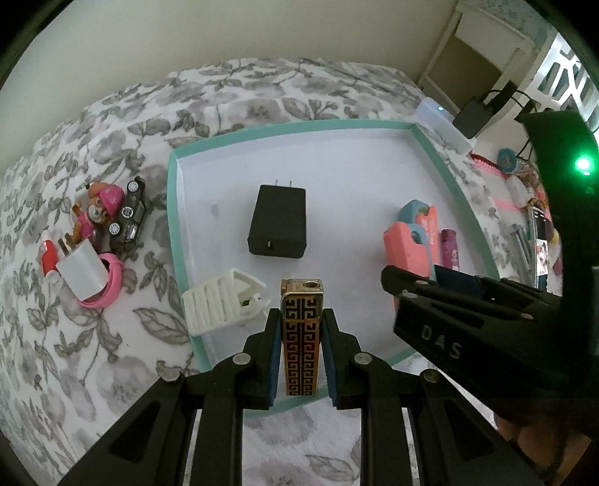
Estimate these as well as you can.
Query: After rotating the image 360 degrees, does the white clip at (x=221, y=301) appear to the left of the toy car at (x=128, y=218)?
Result: no
Query: Where should a robot be, left or right of the teal-rimmed white tray at (x=174, y=209), to pull it away from the side edge of the picture it's nearest?
Result: right
Query: In image terms, which way, right or left, should the gripper shift to go from the toy car at (x=128, y=218) over to the black plug adapter at (x=279, y=224)?
Result: right
